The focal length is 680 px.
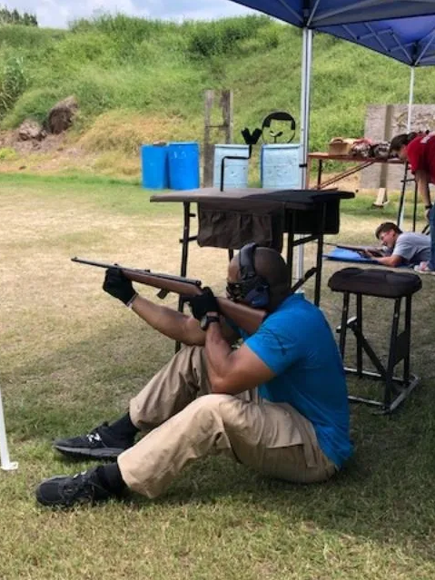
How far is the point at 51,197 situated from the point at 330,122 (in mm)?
7733

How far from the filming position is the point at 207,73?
74.2ft

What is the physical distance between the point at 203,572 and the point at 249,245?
3.90 feet

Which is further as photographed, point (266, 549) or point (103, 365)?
point (103, 365)

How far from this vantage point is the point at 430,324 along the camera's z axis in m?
5.12

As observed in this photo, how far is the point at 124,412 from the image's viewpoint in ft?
11.7

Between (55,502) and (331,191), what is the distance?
7.22 ft

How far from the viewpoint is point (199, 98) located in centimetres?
2079

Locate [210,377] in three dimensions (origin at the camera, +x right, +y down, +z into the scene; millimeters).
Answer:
(-29, 351, 2712)

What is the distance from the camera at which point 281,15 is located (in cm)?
546

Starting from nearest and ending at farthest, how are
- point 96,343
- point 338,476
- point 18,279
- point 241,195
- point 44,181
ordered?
point 338,476 < point 241,195 < point 96,343 < point 18,279 < point 44,181

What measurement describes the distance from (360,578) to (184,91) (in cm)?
2043

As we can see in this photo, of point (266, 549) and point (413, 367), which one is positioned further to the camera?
point (413, 367)

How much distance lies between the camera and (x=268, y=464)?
2.63 meters

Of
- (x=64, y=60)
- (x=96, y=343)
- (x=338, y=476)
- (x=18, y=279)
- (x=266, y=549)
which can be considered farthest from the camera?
(x=64, y=60)

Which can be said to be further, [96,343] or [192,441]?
[96,343]

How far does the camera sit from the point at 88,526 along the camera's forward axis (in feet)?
8.14

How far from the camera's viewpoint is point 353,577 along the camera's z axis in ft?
7.34

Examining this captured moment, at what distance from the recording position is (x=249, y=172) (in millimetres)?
14369

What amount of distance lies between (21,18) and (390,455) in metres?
35.0

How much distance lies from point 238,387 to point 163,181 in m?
11.4

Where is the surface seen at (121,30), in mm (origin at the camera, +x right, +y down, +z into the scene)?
(-3715, -9995, 26393)

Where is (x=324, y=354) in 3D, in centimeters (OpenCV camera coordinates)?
(41, 25, 259)
